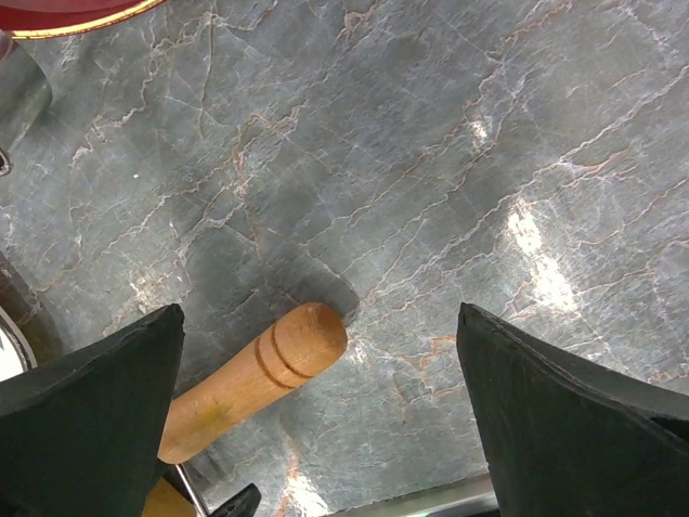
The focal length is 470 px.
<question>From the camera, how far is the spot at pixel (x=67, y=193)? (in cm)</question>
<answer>21.3 centimetres</answer>
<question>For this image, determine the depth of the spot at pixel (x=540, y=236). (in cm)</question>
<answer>18.4 centimetres</answer>
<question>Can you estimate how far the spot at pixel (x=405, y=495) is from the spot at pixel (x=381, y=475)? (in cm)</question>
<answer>1.7 centimetres</answer>
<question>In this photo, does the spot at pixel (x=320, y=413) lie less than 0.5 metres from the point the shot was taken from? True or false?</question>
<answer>true</answer>
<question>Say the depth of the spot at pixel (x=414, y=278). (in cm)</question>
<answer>19.9 centimetres</answer>
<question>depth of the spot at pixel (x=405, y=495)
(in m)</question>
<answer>0.244 metres</answer>
